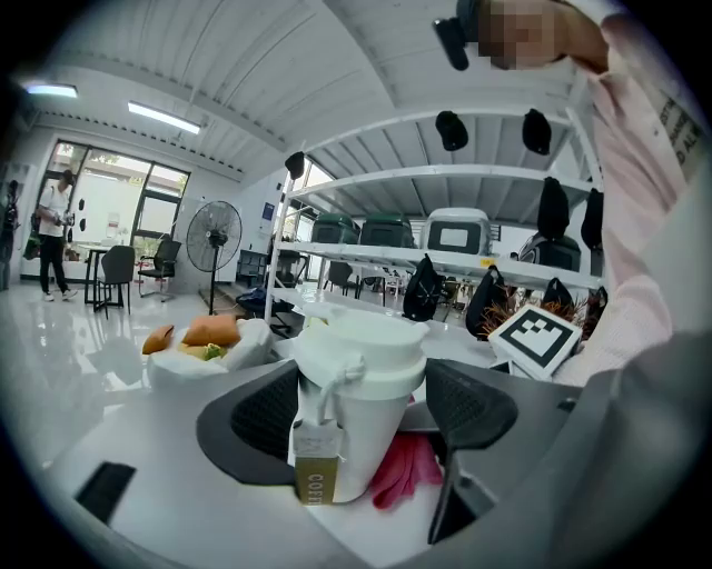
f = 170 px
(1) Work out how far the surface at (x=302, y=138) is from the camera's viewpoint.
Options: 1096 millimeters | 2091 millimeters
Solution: 2091 millimeters
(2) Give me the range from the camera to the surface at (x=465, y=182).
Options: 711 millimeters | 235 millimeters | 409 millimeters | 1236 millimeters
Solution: 711 millimeters
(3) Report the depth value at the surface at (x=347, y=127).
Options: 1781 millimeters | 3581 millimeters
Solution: 1781 millimeters
